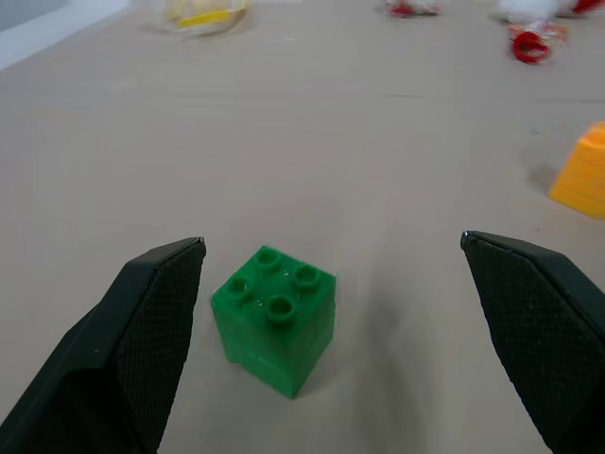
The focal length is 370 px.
Q1. Roughly how far is pixel (527, 339) from the green cube at (276, 322) in the actual scene?
A1. 6.9cm

Q2. Please give distance of pixel (547, 182) from pixel (165, 381).
A2. 23.8cm

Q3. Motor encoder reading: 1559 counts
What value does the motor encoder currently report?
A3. 1559 counts.

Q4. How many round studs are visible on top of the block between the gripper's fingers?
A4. Four studs.

Q5. Between pixel (378, 389) and pixel (428, 340), what's the distance?
A5. 2.9cm

Q6. Please estimate how far pixel (371, 302) lies from pixel (139, 276).
A6. 11.3cm

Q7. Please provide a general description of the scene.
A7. A green toy block with studs on top rests on a plain, light greyish surface between two dark gripper fingers. An orange object is partly visible at the right edge. Several blurred items, including some with red, white and yellow colouring, appear along the top of the view.

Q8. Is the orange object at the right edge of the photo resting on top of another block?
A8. No, the orange object is resting directly on the flat surface.

